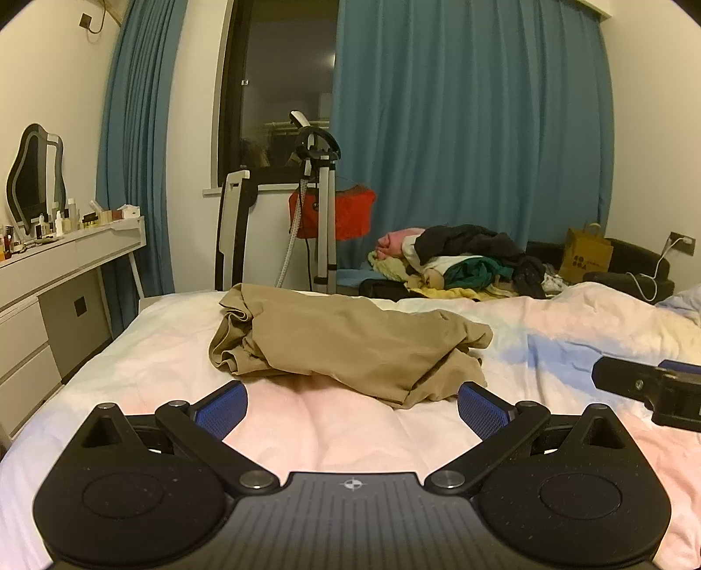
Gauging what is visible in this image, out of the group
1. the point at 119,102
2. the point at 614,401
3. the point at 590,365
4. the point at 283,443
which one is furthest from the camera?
the point at 119,102

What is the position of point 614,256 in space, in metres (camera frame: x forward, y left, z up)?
(1.366, -1.413, 0.283)

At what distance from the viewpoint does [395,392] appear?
398 mm

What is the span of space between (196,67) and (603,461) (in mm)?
2105

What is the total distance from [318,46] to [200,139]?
0.861 m

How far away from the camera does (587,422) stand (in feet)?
0.244

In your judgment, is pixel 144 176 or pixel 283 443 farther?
pixel 144 176

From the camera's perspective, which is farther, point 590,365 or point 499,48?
point 499,48

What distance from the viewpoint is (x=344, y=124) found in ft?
4.682

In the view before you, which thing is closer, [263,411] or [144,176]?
[263,411]

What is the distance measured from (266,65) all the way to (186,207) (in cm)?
95.6

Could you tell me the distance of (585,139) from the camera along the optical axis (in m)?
1.477

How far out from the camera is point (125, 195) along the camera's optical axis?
1438mm

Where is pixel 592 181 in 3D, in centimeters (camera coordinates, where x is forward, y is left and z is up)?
(157.4, -150.8, 80.4)

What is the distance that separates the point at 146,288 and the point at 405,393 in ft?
5.917

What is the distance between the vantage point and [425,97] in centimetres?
142.9

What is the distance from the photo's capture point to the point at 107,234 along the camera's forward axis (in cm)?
118.2

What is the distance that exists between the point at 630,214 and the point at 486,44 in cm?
132.8

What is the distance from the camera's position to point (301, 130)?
0.981 meters

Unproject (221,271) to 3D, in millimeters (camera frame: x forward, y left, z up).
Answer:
(1422, 615, 171)

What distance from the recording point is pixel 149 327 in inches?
20.66

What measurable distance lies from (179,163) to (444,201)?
147.8 centimetres

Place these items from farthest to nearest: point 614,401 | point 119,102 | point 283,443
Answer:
1. point 119,102
2. point 614,401
3. point 283,443
